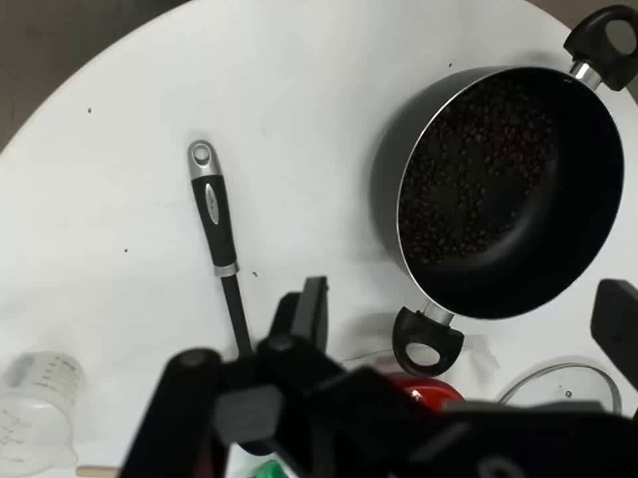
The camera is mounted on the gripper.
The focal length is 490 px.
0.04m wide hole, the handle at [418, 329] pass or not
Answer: no
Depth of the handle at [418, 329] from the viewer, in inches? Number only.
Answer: 20
